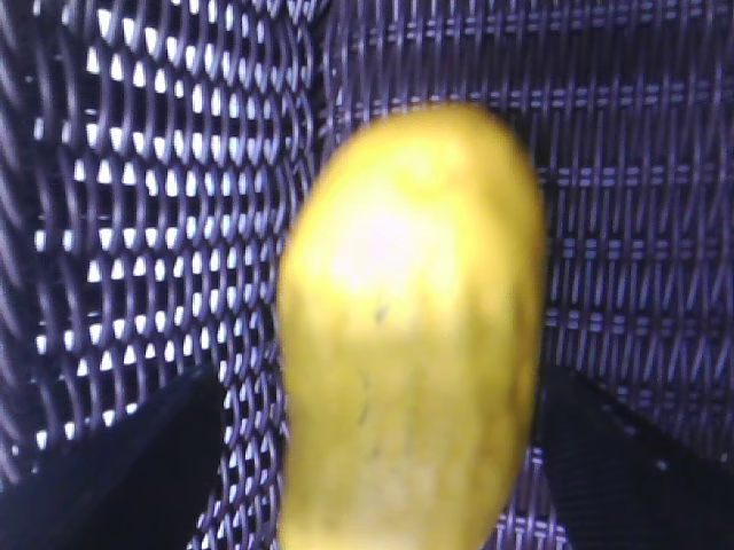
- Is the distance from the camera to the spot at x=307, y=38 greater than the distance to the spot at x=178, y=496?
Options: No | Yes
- Yes
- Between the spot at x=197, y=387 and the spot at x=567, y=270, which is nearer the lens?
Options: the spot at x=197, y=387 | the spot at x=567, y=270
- the spot at x=197, y=387
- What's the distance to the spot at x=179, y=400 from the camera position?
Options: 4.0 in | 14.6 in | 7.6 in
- 4.0 in
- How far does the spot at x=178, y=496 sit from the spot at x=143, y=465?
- 0.7 in.
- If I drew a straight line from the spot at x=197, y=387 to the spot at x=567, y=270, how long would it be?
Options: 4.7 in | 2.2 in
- 4.7 in
